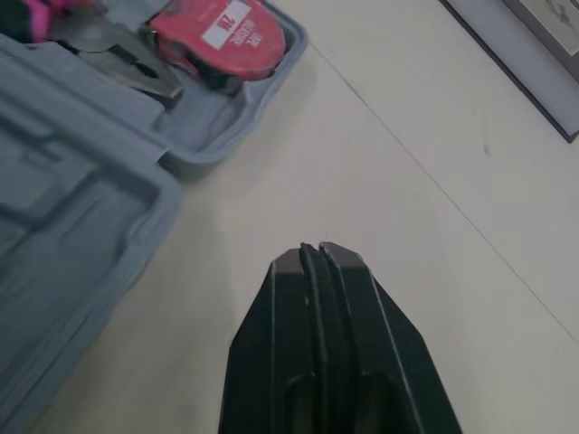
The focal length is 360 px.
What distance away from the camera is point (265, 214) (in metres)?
0.176

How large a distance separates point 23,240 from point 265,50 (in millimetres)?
137

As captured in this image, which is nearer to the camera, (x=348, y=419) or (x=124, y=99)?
(x=348, y=419)

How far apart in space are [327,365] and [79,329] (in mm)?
86

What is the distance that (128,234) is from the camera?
0.132 metres

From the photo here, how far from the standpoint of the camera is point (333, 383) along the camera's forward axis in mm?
59

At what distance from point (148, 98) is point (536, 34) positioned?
38.7 centimetres

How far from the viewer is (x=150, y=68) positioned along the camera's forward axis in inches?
6.24

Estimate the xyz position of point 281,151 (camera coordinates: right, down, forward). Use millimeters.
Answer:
(-5, -37, 197)

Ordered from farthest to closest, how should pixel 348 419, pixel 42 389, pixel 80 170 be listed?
pixel 80 170, pixel 42 389, pixel 348 419

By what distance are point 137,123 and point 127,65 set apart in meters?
0.035

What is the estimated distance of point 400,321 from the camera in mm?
66

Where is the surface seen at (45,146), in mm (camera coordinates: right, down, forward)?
(-90, -27, 130)

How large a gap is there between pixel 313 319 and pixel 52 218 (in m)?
0.108

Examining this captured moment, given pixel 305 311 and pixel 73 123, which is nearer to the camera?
pixel 305 311

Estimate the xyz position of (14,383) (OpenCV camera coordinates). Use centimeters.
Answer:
(-7.3, 4.4, 9.4)

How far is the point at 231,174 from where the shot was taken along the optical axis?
0.177 m

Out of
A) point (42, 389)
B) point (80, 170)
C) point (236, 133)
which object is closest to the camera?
point (42, 389)

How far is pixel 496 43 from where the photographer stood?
0.348 metres

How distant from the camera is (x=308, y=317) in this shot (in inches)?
2.55

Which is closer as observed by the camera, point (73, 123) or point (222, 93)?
point (73, 123)

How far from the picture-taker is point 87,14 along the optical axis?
0.158m
